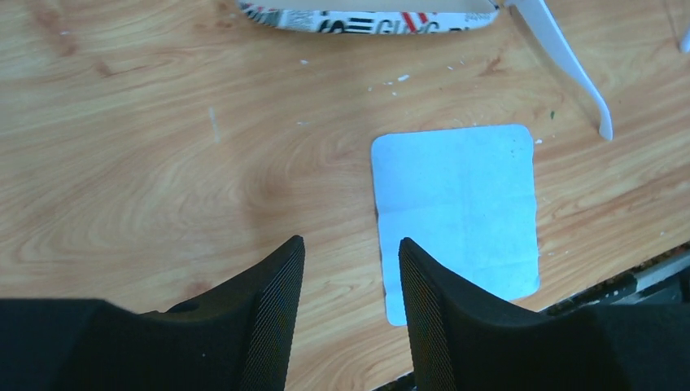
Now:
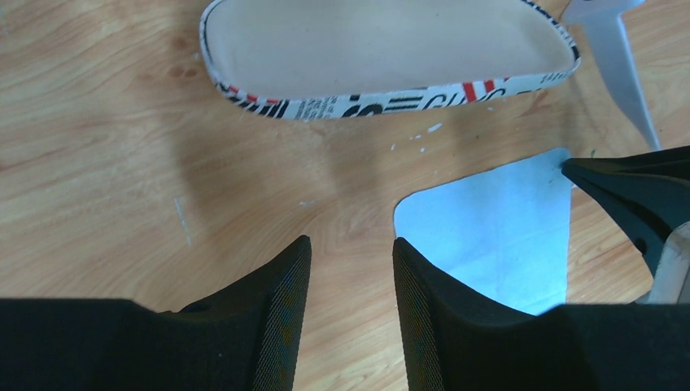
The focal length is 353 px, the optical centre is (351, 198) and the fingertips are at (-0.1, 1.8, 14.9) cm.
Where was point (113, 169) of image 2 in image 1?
[174, 81]
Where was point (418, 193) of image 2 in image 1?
[391, 135]
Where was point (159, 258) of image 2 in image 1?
[195, 149]
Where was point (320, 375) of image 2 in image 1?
[313, 276]
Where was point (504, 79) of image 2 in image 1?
[433, 13]
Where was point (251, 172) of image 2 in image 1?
[265, 95]
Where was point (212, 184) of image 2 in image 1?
[236, 100]
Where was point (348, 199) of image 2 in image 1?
[335, 125]
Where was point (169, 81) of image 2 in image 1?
[215, 29]
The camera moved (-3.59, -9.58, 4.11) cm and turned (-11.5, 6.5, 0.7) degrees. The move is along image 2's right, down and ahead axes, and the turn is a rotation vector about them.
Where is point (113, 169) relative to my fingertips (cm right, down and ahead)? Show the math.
In image 1: (174, 81)
Lens distortion: small
Corrected for the turn = (174, 81) rotated by (11.5, -6.5, -0.7) degrees = (97, -14)
Shift in y = -14 - 169 = -183 px
Pixels from centre = -14 - 198 = -212 px
Depth = (focal length · move down - pixels from centre · move ahead) / shift = (353 · (-9.58) - (-212) · 4.11) / (-183) = (-3381.74 - (-871.32)) / (-183) = -2510.42 / (-183) = 13.7 cm
Right of the camera ≈ -9.4 cm
Down from the camera ≈ -1.2 cm
Offset = (right, down, depth) - fingertips = (-9.4, -1.2, 13.7) - (-0.1, 1.8, 14.9) = (-9.3, -3.0, -1.2) cm
Would the fingertips close on that exact spot? no
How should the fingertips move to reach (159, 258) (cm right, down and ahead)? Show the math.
In image 1: (195, 149)
Lens distortion: small
Corrected for the turn = (195, 149) rotated by (11.5, -6.5, -0.7) degrees = (133, 70)
Shift in y = 70 - 258 = -188 px
Pixels from centre = 70 - 198 = -128 px
Depth = (focal length · move down - pixels from centre · move ahead) / shift = (353 · (-9.58) - (-128) · 4.11) / (-188) = (-3381.74 - (-526.08)) / (-188) = -2855.66 / (-188) = 15.2 cm
Right of the camera = (x - centre x) · depth / focal length = (159 - 351) · 15.2 / 353 = -8.3 cm
Down from the camera = (y - centre y) · depth / focal length = (258 - 198) · 15.2 / 353 = 2.6 cm
Offset = (right, down, depth) - fingertips = (-8.3, 2.6, 15.2) - (-0.1, 1.8, 14.9) = (-8.2, 0.8, 0.3) cm
Would the fingertips close on that exact spot? no
